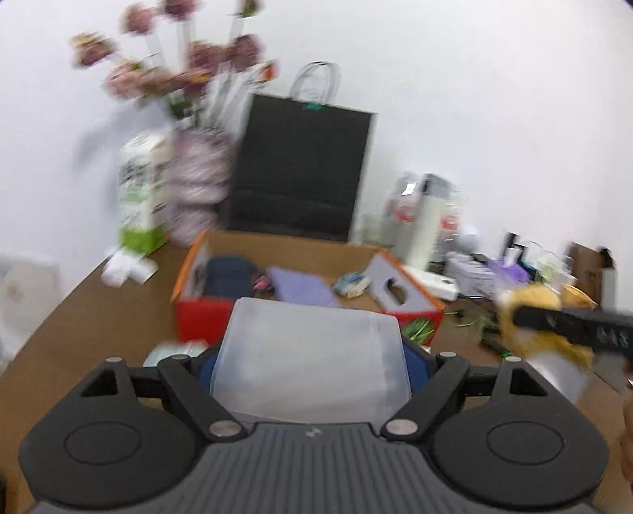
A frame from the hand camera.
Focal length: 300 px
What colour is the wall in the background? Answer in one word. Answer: White
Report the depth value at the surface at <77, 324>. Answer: 28.9 cm from the camera.
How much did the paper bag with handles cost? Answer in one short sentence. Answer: The photo can't tell me what the bag cost.
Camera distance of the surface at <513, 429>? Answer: I'd estimate 4.9 cm.
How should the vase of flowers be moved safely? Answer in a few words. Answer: Grip the vase firmly, keep it upright
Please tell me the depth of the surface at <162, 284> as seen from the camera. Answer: Somewhere near 42.7 cm.
